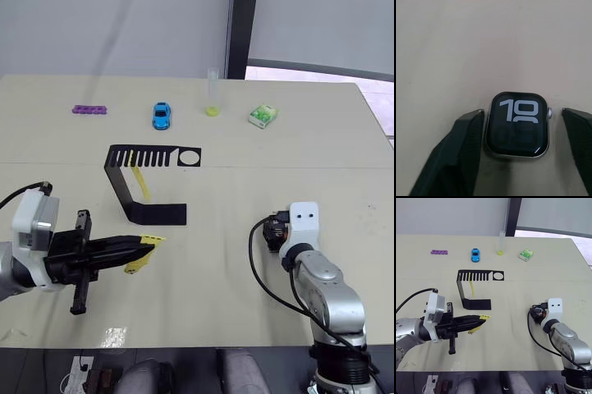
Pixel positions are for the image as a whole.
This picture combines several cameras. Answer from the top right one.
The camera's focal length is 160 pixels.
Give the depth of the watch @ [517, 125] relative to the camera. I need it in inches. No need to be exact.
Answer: Roughly 4 inches from the viewpoint.
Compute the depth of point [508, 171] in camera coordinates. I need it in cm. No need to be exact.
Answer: It's roughly 9 centimetres from the lens.
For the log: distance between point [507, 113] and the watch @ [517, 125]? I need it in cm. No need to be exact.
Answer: The distance is about 1 centimetre.
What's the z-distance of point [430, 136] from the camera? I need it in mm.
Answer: It's 109 millimetres away.
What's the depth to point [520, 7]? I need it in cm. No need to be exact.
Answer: Its depth is about 17 centimetres.
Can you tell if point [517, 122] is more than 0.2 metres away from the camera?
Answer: No.
